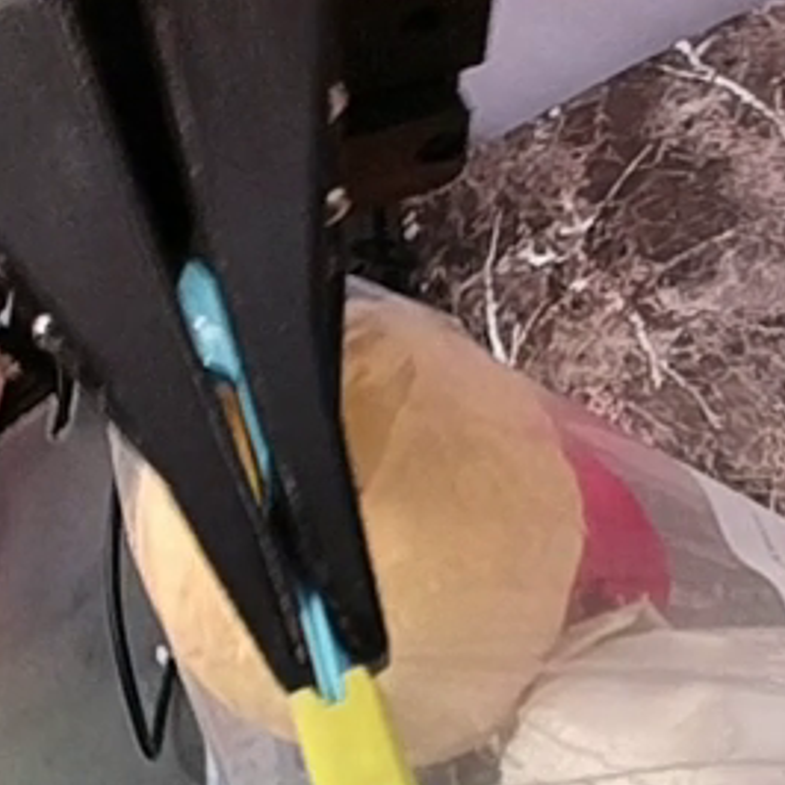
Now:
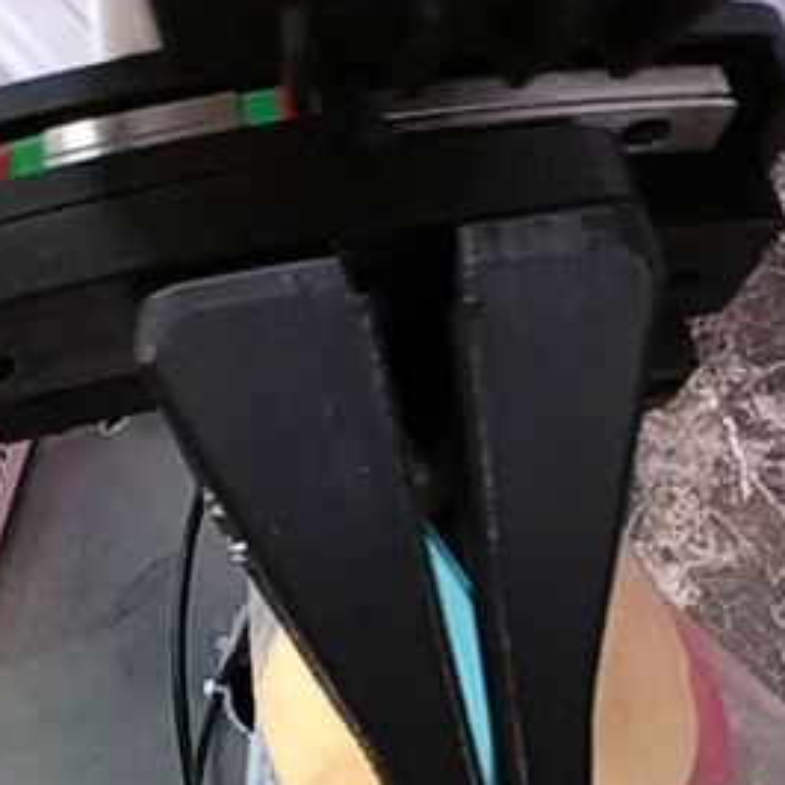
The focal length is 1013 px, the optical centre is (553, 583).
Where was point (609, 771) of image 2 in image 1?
[434, 547]
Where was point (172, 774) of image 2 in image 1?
[129, 740]
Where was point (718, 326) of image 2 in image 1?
[618, 232]
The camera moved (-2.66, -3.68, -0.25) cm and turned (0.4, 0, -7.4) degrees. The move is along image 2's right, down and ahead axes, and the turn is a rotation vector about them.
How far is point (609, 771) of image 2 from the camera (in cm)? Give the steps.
Same point in image 1: (434, 547)
Lens distortion: small
With the camera's turn undone = (434, 547) rotated by (-0.4, 0, 7.4) degrees = (439, 539)
Shift in y = 539 - 771 = -232 px
Pixels from centre = 539 - 583 = -44 px
Depth = (focal length · move down - pixels from centre · move ahead) / shift = (1013 · (-3.68) - (-44) · (-0.25)) / (-232) = (-3727.84 - 11) / (-232) = -3738.84 / (-232) = 16.1 cm
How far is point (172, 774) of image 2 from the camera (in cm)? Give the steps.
Same point in image 1: (129, 740)
Lens distortion: too large to triangulate
Depth ≈ 45.6 cm
